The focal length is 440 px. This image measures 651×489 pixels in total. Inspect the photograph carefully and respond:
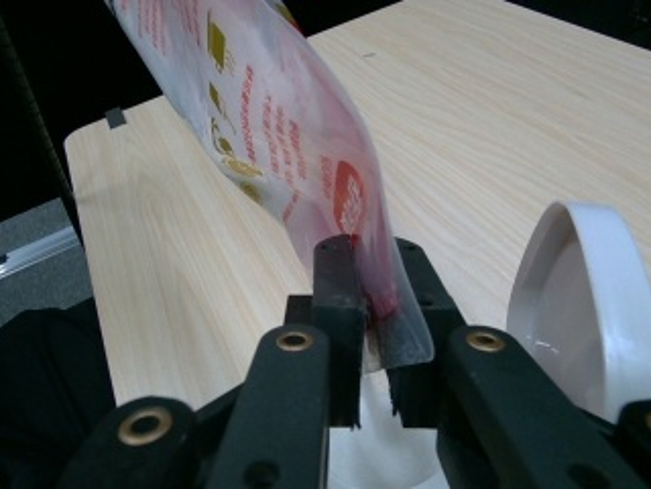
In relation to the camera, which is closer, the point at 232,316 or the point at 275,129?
the point at 275,129

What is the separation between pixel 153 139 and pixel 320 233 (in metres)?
0.42

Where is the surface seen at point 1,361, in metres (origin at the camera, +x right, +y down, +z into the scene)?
(-0.306, 0.110, 0.414)

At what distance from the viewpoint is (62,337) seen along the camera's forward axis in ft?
1.41

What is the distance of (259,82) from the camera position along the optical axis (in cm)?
11.7

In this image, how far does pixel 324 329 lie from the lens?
0.08 metres

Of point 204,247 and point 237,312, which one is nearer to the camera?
point 237,312

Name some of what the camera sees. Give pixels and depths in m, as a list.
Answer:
- lid (597, 306): 0.090 m

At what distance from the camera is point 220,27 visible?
0.376 feet

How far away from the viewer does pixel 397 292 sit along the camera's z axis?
0.08 metres

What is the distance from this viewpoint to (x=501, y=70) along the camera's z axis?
18.93 inches

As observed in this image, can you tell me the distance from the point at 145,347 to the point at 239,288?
78 millimetres

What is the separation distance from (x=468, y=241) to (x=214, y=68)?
25.4 centimetres

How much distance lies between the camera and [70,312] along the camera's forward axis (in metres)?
0.46

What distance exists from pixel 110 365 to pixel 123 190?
199mm

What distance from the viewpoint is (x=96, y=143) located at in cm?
51.1

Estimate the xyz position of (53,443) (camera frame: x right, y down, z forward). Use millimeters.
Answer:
(-221, 161, 358)

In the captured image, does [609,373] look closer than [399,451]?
Yes
